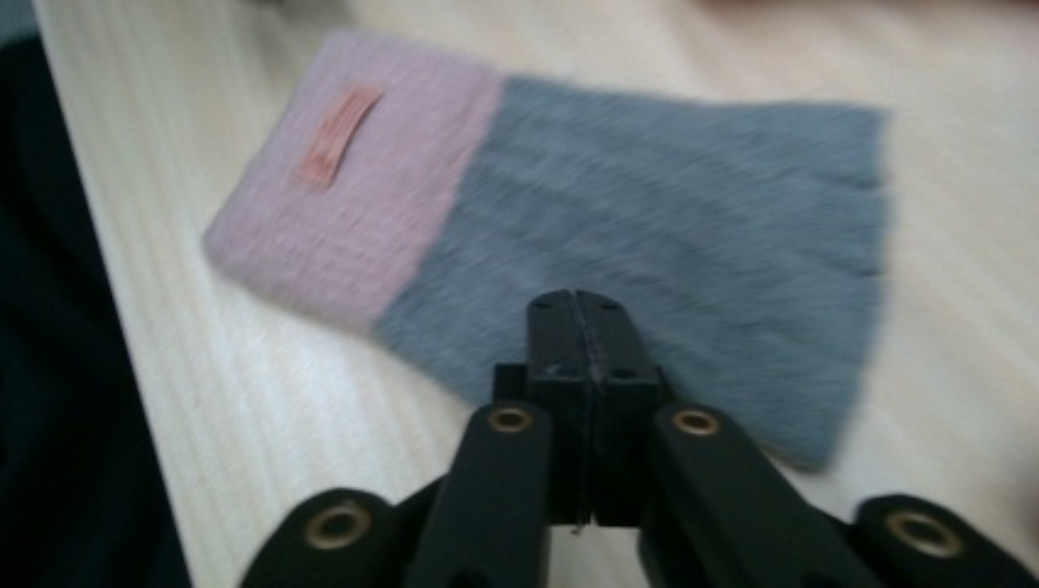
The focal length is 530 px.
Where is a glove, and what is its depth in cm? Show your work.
Location: (662, 194)
Edges: (242, 177), (878, 295)
Span in the image = √((878 − 242)² + (295 − 177)²) = 647 px
Actual span ≈ 15.7 cm
Distance = focal length × actual span ÷ span in the image = 530 × 15.7 ÷ 647 = 12.9 cm
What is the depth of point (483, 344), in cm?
12.1
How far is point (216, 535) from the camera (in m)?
0.120
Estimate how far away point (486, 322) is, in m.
0.123
